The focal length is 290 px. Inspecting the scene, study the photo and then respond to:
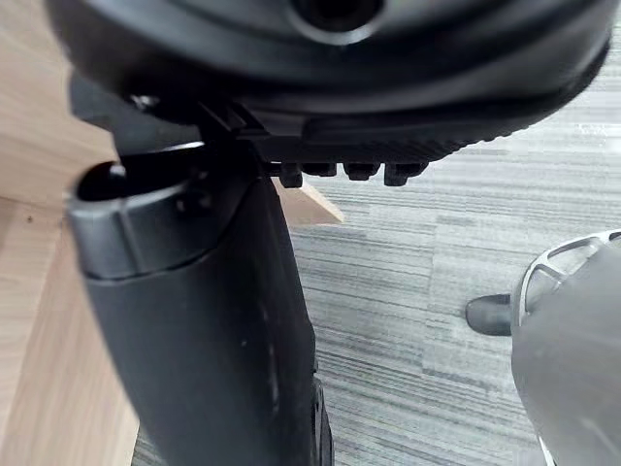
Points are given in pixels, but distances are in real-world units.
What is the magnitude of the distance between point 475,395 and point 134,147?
0.606m

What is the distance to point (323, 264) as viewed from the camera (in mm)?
626

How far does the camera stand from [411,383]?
20.89 inches

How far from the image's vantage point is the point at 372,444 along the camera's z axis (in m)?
0.535

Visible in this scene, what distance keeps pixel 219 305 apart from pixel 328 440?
0.358 ft

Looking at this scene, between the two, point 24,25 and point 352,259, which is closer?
point 24,25

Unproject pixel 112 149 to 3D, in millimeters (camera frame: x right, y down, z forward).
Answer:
(-186, -81, 262)

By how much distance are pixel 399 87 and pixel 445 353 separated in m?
0.567

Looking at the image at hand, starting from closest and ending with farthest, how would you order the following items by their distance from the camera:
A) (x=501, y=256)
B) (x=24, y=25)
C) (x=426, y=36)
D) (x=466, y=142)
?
(x=426, y=36), (x=466, y=142), (x=24, y=25), (x=501, y=256)

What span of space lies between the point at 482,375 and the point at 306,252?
0.395 metres

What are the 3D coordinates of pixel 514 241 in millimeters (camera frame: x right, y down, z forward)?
(353, 3, 524)

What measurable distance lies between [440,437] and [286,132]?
611mm

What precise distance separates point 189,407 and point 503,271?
0.584 m

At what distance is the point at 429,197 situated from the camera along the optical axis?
1.916 ft

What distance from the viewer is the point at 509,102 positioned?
5.6 centimetres

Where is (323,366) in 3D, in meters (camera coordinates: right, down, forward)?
(0.011, 0.255, 0.587)

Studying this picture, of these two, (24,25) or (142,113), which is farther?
(24,25)

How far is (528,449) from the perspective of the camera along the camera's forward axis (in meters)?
0.461

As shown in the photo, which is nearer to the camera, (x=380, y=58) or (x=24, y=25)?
(x=380, y=58)

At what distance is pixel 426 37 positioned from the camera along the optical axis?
0.044 m

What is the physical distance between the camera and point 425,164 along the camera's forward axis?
0.326ft

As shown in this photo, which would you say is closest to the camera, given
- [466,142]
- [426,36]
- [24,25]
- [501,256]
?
[426,36]

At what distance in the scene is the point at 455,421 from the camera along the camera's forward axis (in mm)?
499
